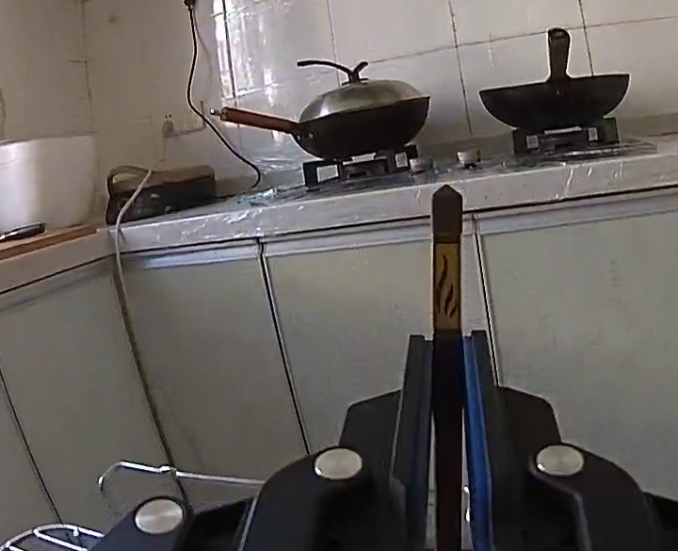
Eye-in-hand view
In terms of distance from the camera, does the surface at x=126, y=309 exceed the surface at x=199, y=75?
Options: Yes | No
No
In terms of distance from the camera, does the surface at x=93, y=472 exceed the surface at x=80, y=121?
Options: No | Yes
No
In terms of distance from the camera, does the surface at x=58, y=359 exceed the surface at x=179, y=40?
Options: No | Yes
No
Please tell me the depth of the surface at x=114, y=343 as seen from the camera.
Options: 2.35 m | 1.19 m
1.19 m
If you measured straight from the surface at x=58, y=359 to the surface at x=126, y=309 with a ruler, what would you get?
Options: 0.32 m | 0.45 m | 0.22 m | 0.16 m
0.22 m
